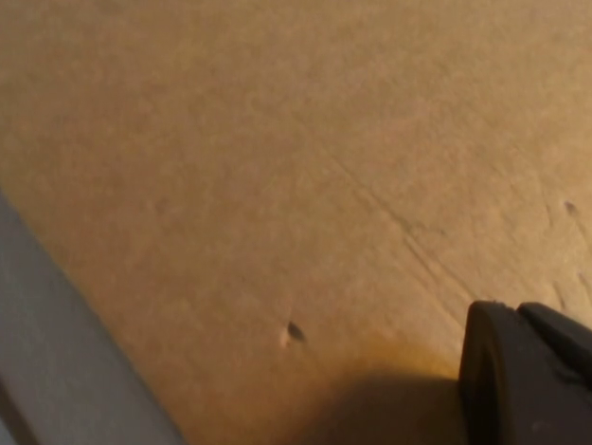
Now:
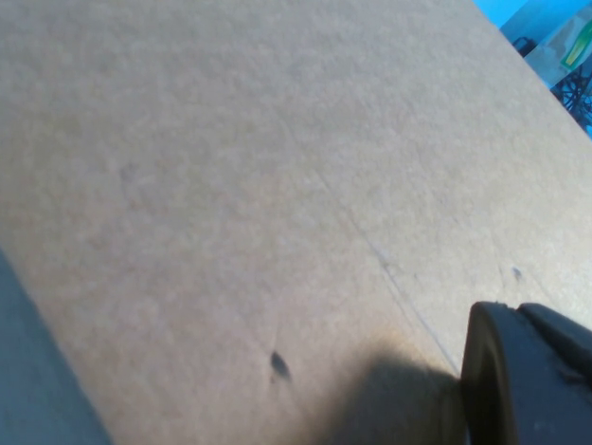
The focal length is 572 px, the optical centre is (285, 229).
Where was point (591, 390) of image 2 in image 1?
on the gripper
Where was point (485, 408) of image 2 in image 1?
on the gripper
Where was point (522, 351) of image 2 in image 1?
on the gripper
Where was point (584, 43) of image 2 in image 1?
out of view
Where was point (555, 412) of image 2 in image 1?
on the gripper
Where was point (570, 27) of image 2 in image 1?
out of view
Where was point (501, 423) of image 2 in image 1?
on the gripper
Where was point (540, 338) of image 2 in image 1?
on the gripper
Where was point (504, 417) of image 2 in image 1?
on the gripper
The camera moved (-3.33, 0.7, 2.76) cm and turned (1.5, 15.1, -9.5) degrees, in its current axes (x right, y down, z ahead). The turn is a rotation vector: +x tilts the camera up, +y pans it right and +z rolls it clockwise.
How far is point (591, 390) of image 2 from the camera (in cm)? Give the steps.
In image 1: it moves with the camera, so can't triangulate
Estimated depth ≈ 8.3 cm
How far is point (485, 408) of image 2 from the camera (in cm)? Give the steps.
In image 1: it moves with the camera, so can't triangulate
Estimated depth ≈ 9.8 cm
